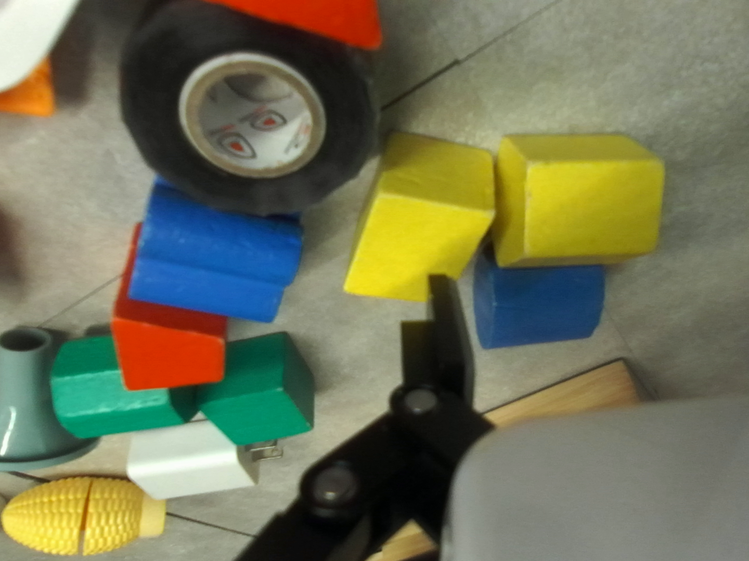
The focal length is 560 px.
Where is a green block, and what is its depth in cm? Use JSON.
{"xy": [255, 404], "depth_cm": 22.2}
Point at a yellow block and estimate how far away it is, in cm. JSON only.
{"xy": [429, 207], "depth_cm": 14.7}
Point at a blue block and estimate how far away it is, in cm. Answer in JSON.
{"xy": [217, 257], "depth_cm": 14.6}
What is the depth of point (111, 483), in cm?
30.3
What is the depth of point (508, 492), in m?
0.072
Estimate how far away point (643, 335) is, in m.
0.272
